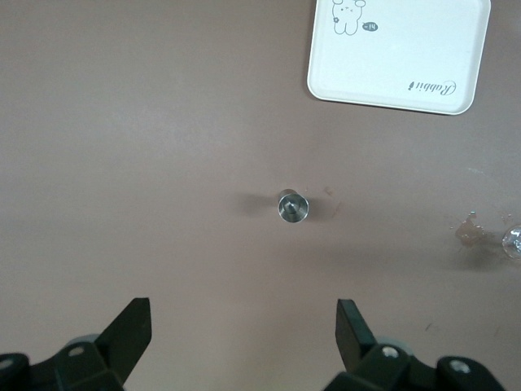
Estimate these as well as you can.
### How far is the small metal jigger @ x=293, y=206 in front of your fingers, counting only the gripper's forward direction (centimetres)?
34.3

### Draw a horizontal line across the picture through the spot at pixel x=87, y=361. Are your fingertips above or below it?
above

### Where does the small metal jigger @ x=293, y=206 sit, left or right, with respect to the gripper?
right

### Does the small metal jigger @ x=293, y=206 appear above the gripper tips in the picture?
yes

